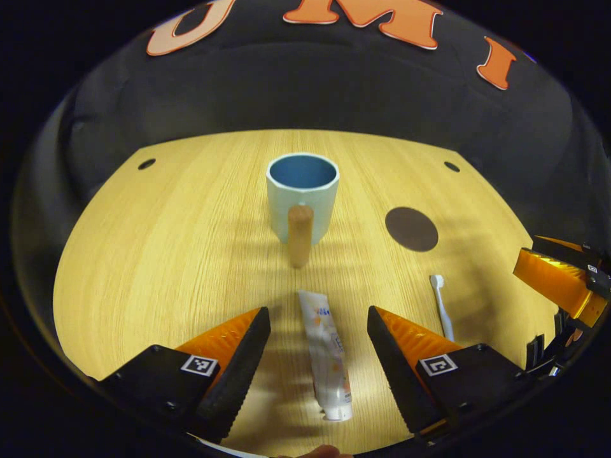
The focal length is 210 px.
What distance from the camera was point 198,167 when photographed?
0.324 meters

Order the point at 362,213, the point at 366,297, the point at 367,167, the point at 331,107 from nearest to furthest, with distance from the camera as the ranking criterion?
the point at 366,297, the point at 362,213, the point at 367,167, the point at 331,107

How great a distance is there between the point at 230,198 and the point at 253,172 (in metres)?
0.075

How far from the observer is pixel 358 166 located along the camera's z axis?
350 mm

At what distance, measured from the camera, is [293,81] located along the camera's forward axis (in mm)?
389

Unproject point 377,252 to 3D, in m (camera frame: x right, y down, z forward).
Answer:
(0.081, 0.030, 0.219)

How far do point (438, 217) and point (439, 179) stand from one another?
6.16 inches

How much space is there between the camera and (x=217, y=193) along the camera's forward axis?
0.895 ft

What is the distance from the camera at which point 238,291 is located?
181mm

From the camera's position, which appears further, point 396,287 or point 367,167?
point 367,167

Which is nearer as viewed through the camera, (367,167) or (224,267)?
(224,267)

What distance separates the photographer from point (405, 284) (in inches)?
7.57

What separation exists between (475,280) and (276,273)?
0.256 metres

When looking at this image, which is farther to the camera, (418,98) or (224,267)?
(418,98)

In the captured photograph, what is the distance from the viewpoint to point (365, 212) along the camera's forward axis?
0.867 feet

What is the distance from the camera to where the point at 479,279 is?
0.636 ft

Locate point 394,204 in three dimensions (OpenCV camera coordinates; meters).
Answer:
(0.132, -0.042, 0.282)

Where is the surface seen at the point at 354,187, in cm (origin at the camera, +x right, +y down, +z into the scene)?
(7.5, -7.2, 30.1)

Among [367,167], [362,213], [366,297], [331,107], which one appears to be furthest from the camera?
[331,107]

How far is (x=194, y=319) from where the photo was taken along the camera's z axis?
0.154 meters

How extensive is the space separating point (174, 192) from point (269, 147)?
21.2 cm

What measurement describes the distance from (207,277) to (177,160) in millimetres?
324

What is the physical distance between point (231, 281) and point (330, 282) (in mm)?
98
